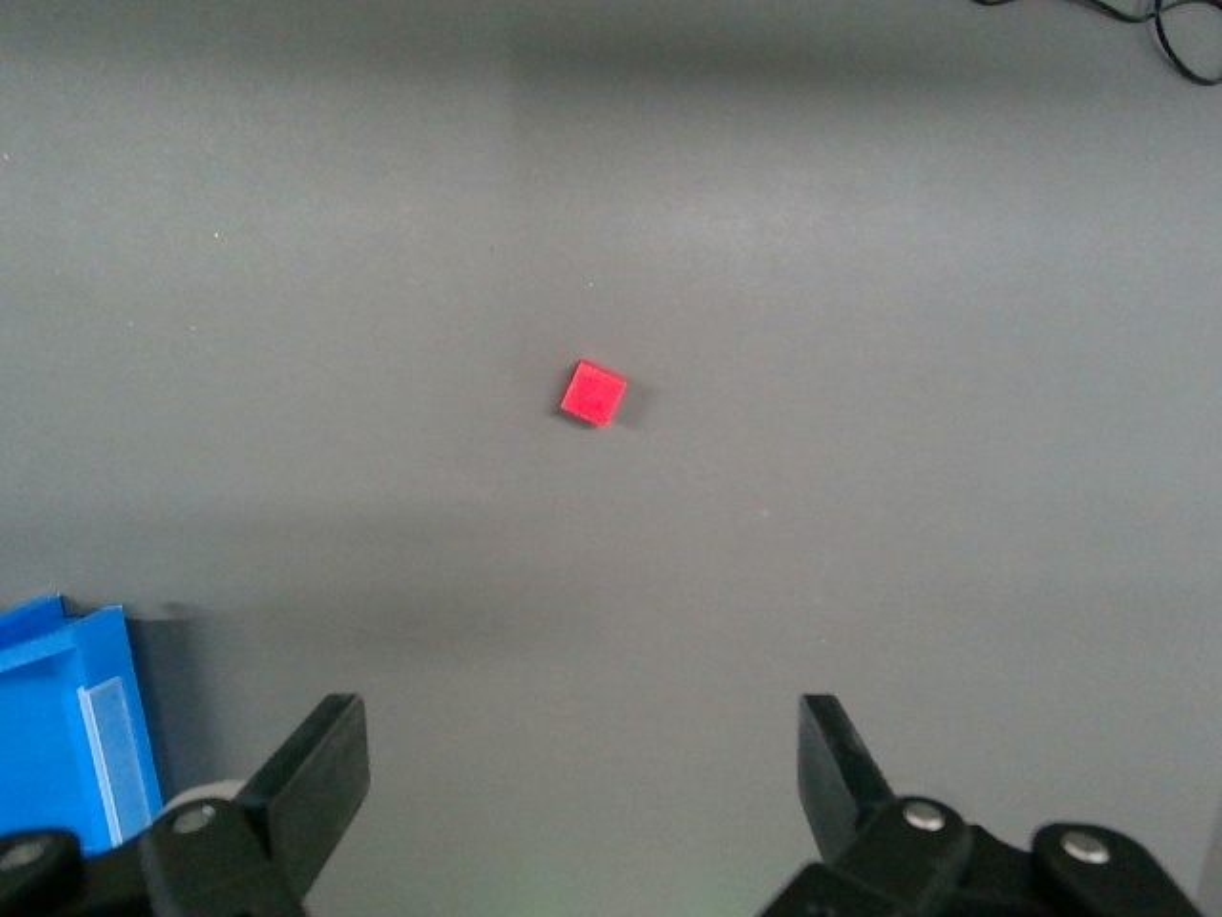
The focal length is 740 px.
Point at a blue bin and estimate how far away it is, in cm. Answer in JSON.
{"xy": [48, 736], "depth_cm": 57.1}
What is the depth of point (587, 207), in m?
0.54
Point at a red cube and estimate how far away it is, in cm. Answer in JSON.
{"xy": [594, 394], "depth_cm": 53.4}
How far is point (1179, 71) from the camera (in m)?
0.54
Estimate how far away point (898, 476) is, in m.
0.58
